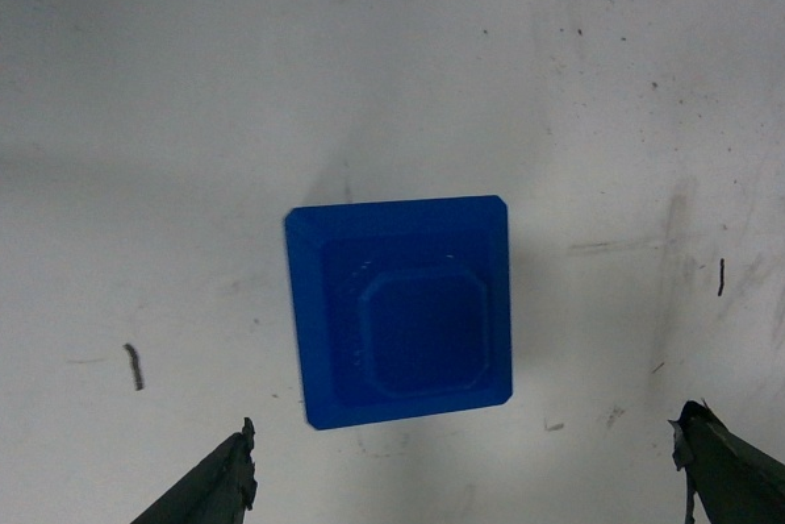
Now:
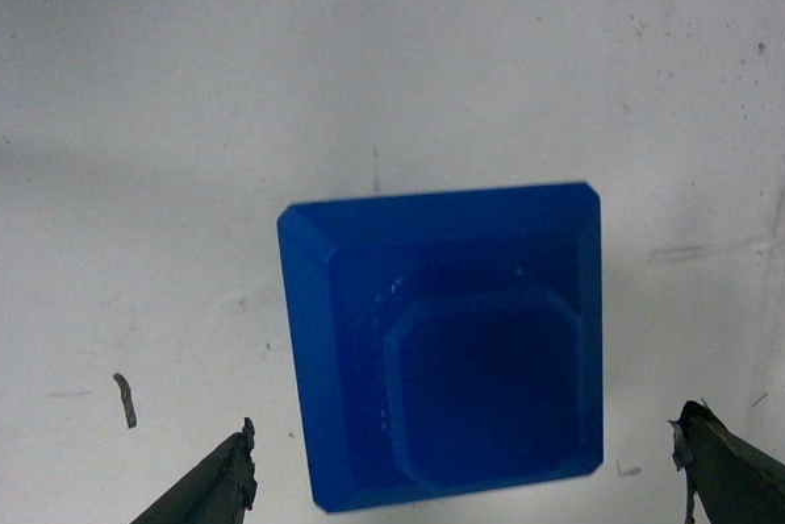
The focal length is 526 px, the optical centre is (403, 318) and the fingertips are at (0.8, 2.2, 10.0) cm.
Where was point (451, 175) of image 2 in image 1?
[407, 182]
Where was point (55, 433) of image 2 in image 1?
[73, 395]
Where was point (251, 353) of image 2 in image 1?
[242, 327]
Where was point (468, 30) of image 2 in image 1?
[423, 65]
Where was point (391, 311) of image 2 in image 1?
[362, 282]
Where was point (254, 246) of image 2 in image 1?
[245, 238]
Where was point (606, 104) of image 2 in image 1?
[533, 127]
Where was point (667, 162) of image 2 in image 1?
[581, 175]
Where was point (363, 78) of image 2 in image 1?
[337, 101]
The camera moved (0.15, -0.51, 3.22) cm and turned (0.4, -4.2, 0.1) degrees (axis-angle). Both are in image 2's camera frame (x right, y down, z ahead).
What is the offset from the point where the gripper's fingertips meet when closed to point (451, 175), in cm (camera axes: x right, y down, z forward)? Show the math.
Match in image 1: (407, 182)
Lens distortion: small, but the parallax is too slight for a reliable depth
Estimated depth ≈ 14.3 cm
Right of the camera = (x - centre x) × depth / focal length = (451 - 403) × 14.3 / 526 = 1.3 cm
Down from the camera = (y - centre y) × depth / focal length = (175 - 318) × 14.3 / 526 = -3.9 cm
Offset = (right, down, depth) - fingertips = (1.3, -3.9, 14.3) - (0.8, 2.2, 10.0) = (0.5, -6.1, 4.3) cm
Between the fingers? no
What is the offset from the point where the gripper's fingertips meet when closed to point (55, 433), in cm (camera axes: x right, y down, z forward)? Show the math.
Match in image 1: (73, 395)
Lens distortion: small
With the camera's turn undone = (73, 395) rotated by (-0.4, 4.2, -0.1) degrees = (124, 396)
Shift in x = 124 - 55 = 69 px
Pixels from centre = 124 - 403 = -279 px
Depth = (focal length × move right - pixels from centre × move ahead) / shift = (526 × 0.15 - (-279) × 3.22) / 69 = (78.9 - (-898.38)) / 69 = 977.28 / 69 = 14.2 cm
Right of the camera = (x - centre x) × depth / focal length = (55 - 403) × 14.2 / 526 = -9.4 cm
Down from the camera = (y - centre y) × depth / focal length = (433 - 318) × 14.2 / 526 = 3.1 cm
Offset = (right, down, depth) - fingertips = (-9.4, 3.1, 14.2) - (0.8, 2.2, 10.0) = (-10.2, 0.9, 4.2) cm
Between the fingers? no
